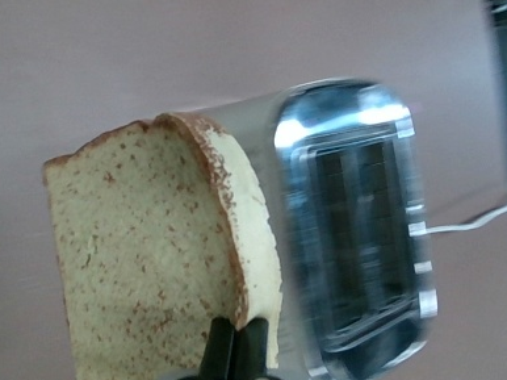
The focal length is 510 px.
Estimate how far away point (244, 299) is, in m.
0.152
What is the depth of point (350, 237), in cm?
41.4
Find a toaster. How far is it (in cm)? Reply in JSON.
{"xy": [326, 145], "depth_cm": 39.7}
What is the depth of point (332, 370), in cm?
39.0
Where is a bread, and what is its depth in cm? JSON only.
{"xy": [166, 242], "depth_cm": 17.5}
